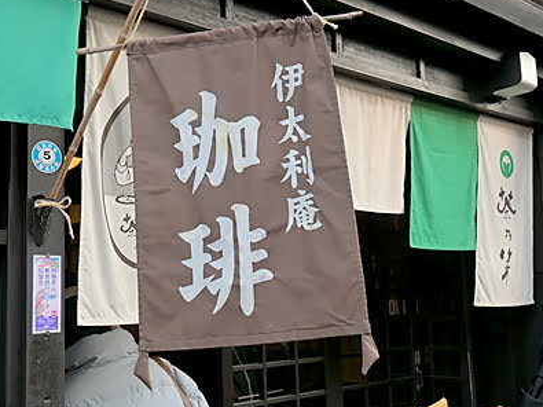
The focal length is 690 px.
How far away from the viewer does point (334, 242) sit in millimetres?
3231

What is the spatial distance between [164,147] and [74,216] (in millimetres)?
3010

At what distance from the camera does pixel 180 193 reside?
10.2 ft

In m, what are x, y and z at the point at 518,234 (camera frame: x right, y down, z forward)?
(2.41, 0.30, 6.82)

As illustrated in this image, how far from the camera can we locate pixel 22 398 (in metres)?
3.46

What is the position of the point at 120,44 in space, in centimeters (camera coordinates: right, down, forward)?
(-68, -71, 308)

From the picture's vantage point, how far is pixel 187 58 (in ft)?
10.6

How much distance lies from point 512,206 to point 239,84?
4297mm

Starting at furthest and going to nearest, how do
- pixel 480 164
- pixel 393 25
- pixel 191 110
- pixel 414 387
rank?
pixel 414 387 > pixel 480 164 > pixel 393 25 > pixel 191 110

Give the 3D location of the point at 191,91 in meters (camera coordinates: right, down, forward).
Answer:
(-0.37, -0.52, 3.22)

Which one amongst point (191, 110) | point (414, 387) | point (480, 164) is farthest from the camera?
point (414, 387)

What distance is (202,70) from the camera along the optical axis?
3.26 m

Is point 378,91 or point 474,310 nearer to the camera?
point 378,91

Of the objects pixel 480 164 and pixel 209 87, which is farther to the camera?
pixel 480 164

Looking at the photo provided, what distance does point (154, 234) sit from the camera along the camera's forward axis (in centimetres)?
305

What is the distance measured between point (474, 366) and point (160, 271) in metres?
5.38

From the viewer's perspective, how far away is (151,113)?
318 cm

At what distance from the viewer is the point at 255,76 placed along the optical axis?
10.8ft

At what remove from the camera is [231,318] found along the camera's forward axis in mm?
3053

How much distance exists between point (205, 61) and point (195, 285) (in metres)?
1.05

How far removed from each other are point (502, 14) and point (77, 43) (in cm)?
363

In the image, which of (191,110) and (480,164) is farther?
(480,164)

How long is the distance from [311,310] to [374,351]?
337 millimetres
